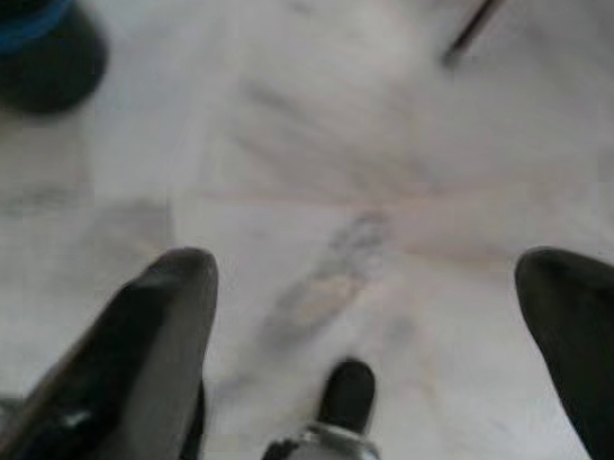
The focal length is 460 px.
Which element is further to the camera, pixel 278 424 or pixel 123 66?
pixel 123 66

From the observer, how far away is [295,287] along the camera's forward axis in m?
0.676

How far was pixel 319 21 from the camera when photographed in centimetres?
80.1

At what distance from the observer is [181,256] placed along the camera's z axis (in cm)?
8.9

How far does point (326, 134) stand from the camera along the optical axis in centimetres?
75.4

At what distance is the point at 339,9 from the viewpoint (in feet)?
2.638

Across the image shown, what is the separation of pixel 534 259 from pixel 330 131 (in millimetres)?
686

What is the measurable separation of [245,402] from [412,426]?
23.6 centimetres

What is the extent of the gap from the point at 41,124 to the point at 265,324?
0.562m

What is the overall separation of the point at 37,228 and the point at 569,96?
37.86 inches

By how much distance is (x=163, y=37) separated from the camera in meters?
0.815

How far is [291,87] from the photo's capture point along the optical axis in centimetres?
78.2

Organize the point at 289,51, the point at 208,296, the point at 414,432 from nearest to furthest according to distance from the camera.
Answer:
the point at 208,296, the point at 414,432, the point at 289,51

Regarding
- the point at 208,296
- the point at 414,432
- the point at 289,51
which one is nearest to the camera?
the point at 208,296

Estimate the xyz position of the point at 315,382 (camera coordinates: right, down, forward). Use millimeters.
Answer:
(12, 218, 647)

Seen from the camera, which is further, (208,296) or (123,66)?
(123,66)

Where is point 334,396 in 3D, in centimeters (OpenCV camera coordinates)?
(3.8, 22.9, 62.3)

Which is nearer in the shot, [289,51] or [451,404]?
[451,404]

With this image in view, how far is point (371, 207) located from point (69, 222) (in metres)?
0.515

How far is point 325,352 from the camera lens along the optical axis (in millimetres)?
653

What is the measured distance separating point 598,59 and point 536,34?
0.118m

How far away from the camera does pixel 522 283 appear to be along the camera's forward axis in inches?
3.84

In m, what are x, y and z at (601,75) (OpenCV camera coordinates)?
(0.523, -0.274, 0.805)
